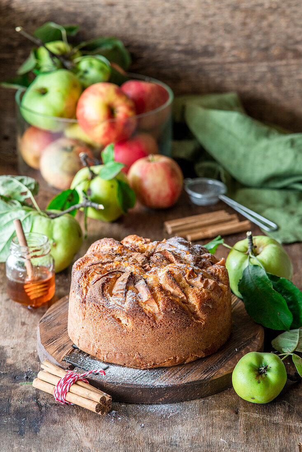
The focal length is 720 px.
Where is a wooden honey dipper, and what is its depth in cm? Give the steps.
Location: (32, 285)
Opposite edges: (16, 219), (38, 297)
Size in pixels = sqrt((38 - 16)**2 + (297 - 219)**2) = 81 px
Physical size ~ 9.4 cm
Distance = focal length * physical size / size in pixels = 720 * 9.4 / 81 = 83.6 cm
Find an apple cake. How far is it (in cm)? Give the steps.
Location: (149, 303)
Opposite edges: (69, 300), (230, 304)
Size in pixels = sqrt((230 - 69)**2 + (304 - 300)**2) = 161 px
Physical size ~ 16.5 cm
Distance = focal length * physical size / size in pixels = 720 * 16.5 / 161 = 73.8 cm
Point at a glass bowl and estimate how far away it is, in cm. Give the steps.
Location: (71, 140)
Opposite edges: (18, 153), (170, 121)
Size in pixels = sqrt((170 - 18)**2 + (153 - 121)**2) = 155 px
Physical size ~ 22.5 cm
Distance = focal length * physical size / size in pixels = 720 * 22.5 / 155 = 104.5 cm
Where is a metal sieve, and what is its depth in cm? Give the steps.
Location: (216, 193)
Opposite edges: (184, 180), (277, 229)
Size in pixels = sqrt((277 - 184)**2 + (229 - 180)**2) = 105 px
Physical size ~ 15.6 cm
Distance = focal length * physical size / size in pixels = 720 * 15.6 / 105 = 107.0 cm
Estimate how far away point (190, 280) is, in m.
0.737
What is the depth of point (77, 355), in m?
0.750
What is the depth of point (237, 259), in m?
0.817
